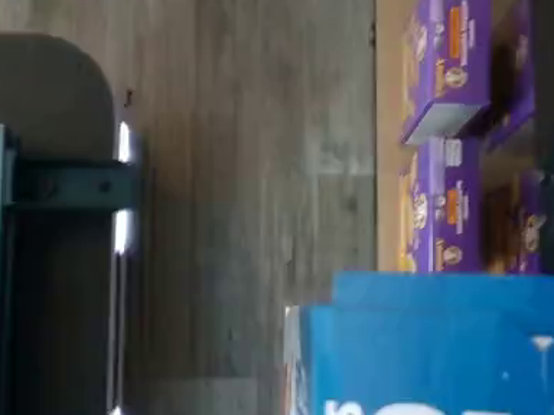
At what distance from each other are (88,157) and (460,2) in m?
0.381

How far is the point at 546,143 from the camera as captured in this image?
1.303ft

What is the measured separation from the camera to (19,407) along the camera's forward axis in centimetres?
71.2

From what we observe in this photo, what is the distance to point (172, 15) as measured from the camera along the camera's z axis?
1.108 m

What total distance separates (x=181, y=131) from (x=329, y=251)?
23.7 centimetres

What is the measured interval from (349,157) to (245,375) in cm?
29.5

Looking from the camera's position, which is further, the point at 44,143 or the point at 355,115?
the point at 355,115

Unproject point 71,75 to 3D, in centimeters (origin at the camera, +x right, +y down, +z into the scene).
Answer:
(-17.6, -11.3, 75.1)

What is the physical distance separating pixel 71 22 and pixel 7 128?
0.444 metres

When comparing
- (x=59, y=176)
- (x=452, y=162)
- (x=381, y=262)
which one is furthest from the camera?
(x=381, y=262)

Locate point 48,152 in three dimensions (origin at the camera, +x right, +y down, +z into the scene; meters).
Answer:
(-0.192, -0.047, 0.739)

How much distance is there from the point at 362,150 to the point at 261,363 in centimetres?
29.1

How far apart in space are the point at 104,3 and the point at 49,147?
0.424 metres

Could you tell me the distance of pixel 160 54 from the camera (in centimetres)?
110.0

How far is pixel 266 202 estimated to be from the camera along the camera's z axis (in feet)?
3.524

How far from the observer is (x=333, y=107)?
1094mm

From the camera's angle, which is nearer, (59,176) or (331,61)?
(59,176)

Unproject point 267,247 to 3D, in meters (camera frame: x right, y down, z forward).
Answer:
(-0.012, 0.049, 1.066)

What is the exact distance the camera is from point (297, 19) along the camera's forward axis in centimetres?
111.1

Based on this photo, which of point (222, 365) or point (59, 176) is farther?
point (222, 365)

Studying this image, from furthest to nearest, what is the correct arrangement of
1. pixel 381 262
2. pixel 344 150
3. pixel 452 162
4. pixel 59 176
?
pixel 344 150 > pixel 381 262 > pixel 452 162 > pixel 59 176

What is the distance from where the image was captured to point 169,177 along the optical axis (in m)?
1.076

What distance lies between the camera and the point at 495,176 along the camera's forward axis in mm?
986
